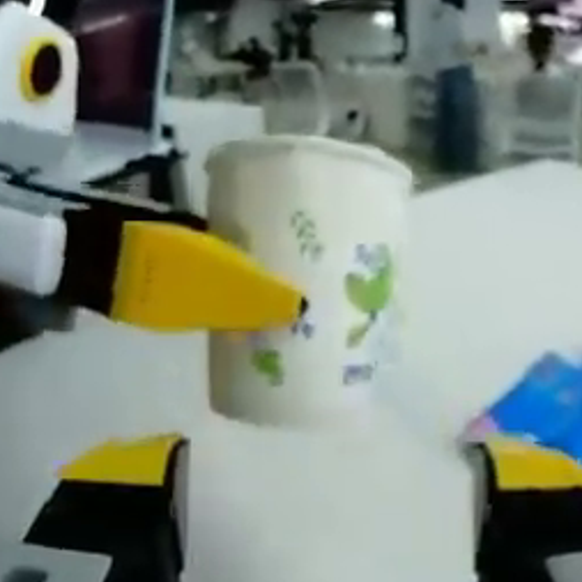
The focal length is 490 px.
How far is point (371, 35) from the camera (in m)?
5.076
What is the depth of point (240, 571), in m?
0.219
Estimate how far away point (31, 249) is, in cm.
11.0
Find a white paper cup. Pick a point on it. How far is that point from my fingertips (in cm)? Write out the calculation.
Where the fingertips would meet: at (365, 428), depth ≈ 12.8 cm
White paper cup: at (314, 208), depth ≈ 13.1 cm
Forward = object depth - fingertip depth = 13.1 - 12.8 = 0.3 cm
Right of the fingertips ≈ -1.4 cm
Down from the fingertips ≈ -6.1 cm
Distance = √(forward² + right² + down²) = √(0.3² + (-1.4)² + (-6.1)²) = 6.3 cm
